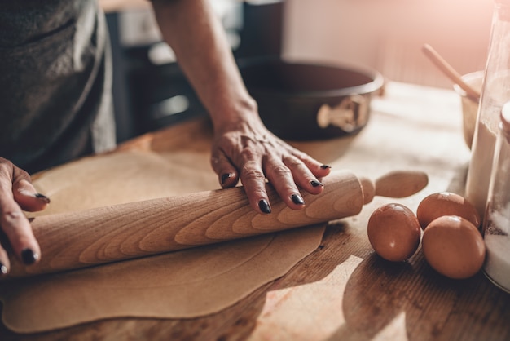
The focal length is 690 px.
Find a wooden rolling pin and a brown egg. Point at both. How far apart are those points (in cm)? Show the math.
Wooden rolling pin: pixel (192, 220), depth: about 53.6 cm
Brown egg: pixel (453, 246), depth: about 50.5 cm
Offset across the image: about 19.4 cm
Depth offset = 53.6 - 50.5 = 3.1 cm
Total distance = sqrt(offset across the image^2 + depth offset^2) = sqrt(19.4^2 + 3.1^2) = 19.6 cm
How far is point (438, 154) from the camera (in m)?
0.74
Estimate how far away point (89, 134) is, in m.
0.77
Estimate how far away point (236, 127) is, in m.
0.66
